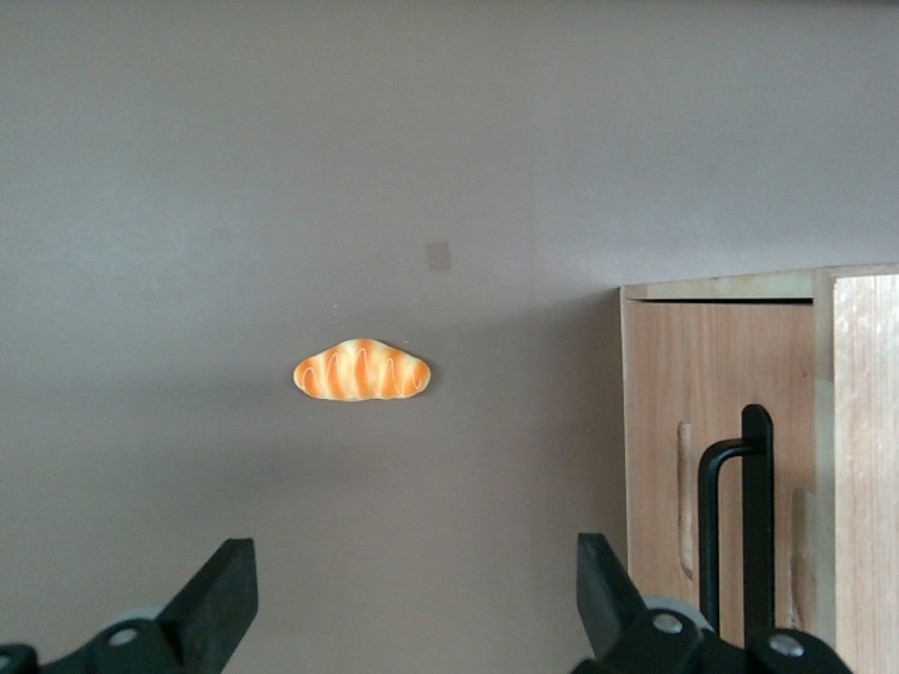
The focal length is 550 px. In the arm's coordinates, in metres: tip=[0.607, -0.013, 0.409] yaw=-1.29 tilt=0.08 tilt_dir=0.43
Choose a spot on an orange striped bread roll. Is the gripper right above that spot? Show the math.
Orange striped bread roll: at (360, 368)
Spot straight below the gripper: (445, 360)
Gap right in the image ≈ -0.082 m
Gap up in the image ≈ -0.003 m
Image right, in the arm's axes = (cos(yaw), sin(yaw)) = (cos(-1.29), sin(-1.29)) = (0.277, -0.961)
Image up, in the arm's axes = (-sin(yaw), cos(yaw)) = (0.961, 0.277)
Move = gap right × image right + gap up × image up = -0.082 × (0.277, -0.961) + (-0.003) × (0.961, 0.277) = (-0.026, 0.078) m
Target = tip + move = (0.607, -0.013) + (-0.026, 0.078) = (0.581, 0.065) m
Distance to move = √((-0.026)² + 0.078²) = 0.082 m
Lined up (within 0.02 m)? 0.082 ≥ 0.02, so no
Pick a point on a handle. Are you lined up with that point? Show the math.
Handle: at (753, 448)
Spot straight below the gripper: (445, 360)
Gap right in the image ≈ 0.179 m
Gap up in the image ≈ -0.021 m
Image right, in the arm's axes = (cos(yaw), sin(yaw)) = (cos(-1.29), sin(-1.29)) = (0.277, -0.961)
Image up, in the arm's axes = (-sin(yaw), cos(yaw)) = (0.961, 0.277)
Move = gap right × image right + gap up × image up = 0.179 × (0.277, -0.961) + (-0.021) × (0.961, 0.277) = (0.029, -0.178) m
Target = tip + move = (0.607, -0.013) + (0.029, -0.178) = (0.636, -0.191) m
Distance to move = √(0.029² + (-0.178)²) = 0.180 m
Lined up (within 0.02 m)? 0.180 ≥ 0.02, so no
